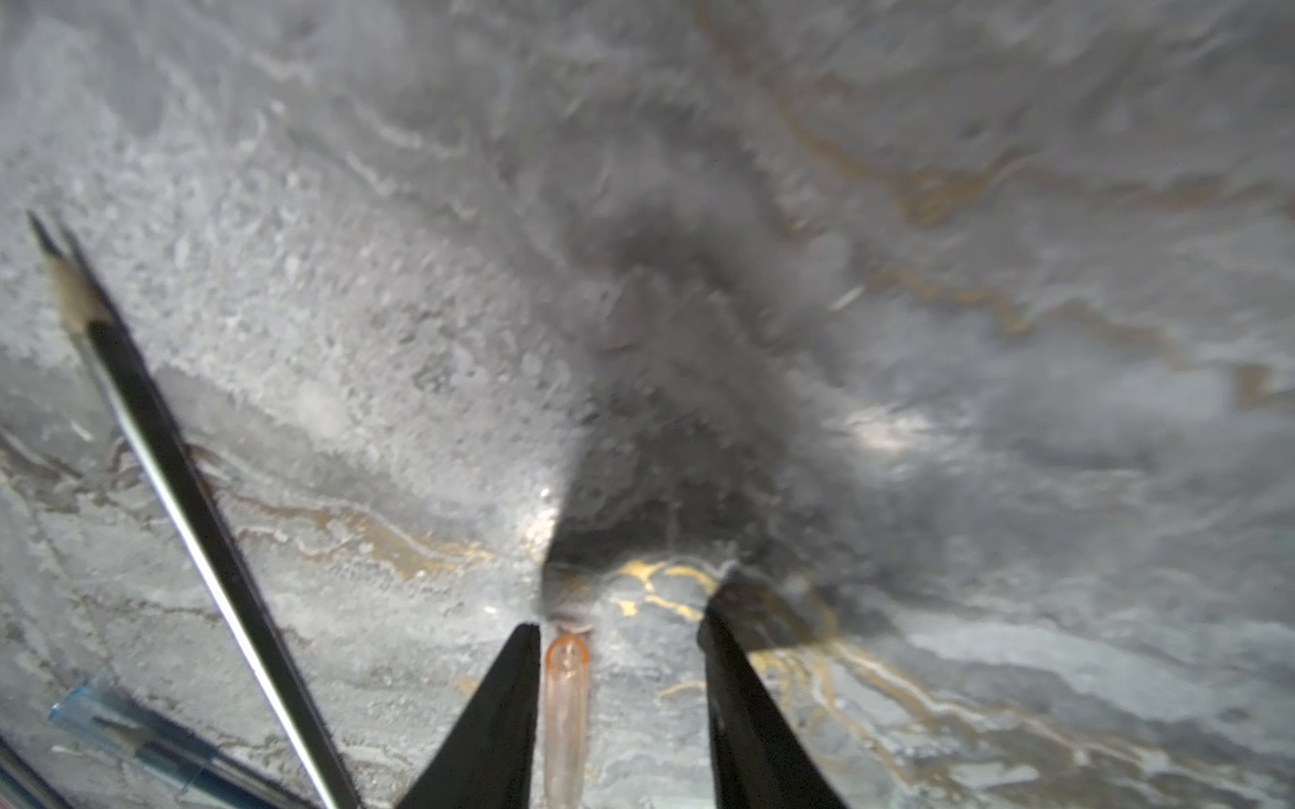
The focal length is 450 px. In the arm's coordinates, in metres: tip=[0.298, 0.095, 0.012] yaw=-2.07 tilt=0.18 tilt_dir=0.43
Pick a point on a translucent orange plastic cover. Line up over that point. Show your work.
Translucent orange plastic cover: pixel (565, 700)
Going straight down, the gripper lands at: (633, 634)
Error right in the image ≈ -0.016 m
Error up in the image ≈ -0.023 m
Image right, in the arm's axes = (cos(yaw), sin(yaw)) = (cos(-2.07), sin(-2.07)) = (-0.479, -0.878)
Image up, in the arm's axes = (-sin(yaw), cos(yaw)) = (0.878, -0.479)
Move = error right · image right + error up · image up = -0.016 · (-0.479, -0.878) + (-0.023) · (0.878, -0.479) = (-0.013, 0.025) m
Goal = tip + move = (0.298, 0.095) + (-0.013, 0.025) = (0.285, 0.120) m
Length of the move = √((-0.013)² + 0.025²) = 0.028 m
Lined up before the move (within 0.02 m)? 0.028 ≥ 0.02, so no
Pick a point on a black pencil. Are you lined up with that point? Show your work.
Black pencil: pixel (195, 511)
Going straight down, the gripper lands at: (633, 634)
Error right in the image ≈ -0.101 m
Error up in the image ≈ 0.020 m
Image right, in the arm's axes = (cos(yaw), sin(yaw)) = (cos(-2.07), sin(-2.07)) = (-0.479, -0.878)
Image up, in the arm's axes = (-sin(yaw), cos(yaw)) = (0.878, -0.479)
Move = error right · image right + error up · image up = -0.101 · (-0.479, -0.878) + 0.020 · (0.878, -0.479) = (0.066, 0.079) m
Goal = tip + move = (0.298, 0.095) + (0.066, 0.079) = (0.364, 0.174) m
Length of the move = √(0.066² + 0.079²) = 0.103 m
Lined up (within 0.02 m)? 0.103 ≥ 0.02, so no
